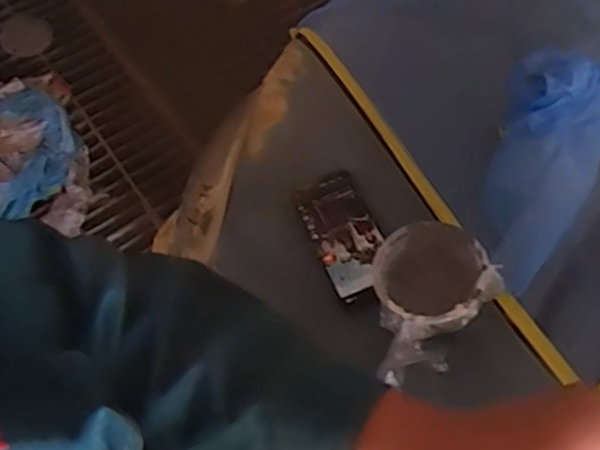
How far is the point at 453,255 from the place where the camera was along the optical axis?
1.854ft

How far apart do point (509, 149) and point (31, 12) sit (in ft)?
6.29

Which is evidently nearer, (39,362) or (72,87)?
(39,362)

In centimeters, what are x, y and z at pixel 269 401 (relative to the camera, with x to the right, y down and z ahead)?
(-1.7, 9.9, 37.7)

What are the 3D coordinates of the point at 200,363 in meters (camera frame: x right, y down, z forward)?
(-0.057, 0.079, 0.384)

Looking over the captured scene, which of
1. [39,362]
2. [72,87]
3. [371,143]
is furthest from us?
[72,87]

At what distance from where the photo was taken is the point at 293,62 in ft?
3.04

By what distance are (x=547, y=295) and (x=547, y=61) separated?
228 mm

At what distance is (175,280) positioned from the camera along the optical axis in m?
0.42

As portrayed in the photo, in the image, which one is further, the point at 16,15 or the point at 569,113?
the point at 16,15

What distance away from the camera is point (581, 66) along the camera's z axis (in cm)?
64.4

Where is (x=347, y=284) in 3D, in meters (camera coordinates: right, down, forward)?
(0.048, 0.060, 0.679)

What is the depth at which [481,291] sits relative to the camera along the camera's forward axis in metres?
0.54

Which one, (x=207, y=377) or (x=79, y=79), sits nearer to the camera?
(x=207, y=377)

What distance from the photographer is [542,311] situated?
65.3cm

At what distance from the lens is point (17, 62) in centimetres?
202.9

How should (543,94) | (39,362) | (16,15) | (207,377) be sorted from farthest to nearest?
(16,15) > (543,94) > (207,377) > (39,362)

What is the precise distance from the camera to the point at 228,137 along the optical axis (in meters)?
0.87

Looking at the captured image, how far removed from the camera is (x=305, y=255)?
2.326 feet

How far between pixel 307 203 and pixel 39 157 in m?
1.31

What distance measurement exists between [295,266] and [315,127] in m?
0.20

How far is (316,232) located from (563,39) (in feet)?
1.22

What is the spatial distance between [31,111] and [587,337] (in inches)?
65.59
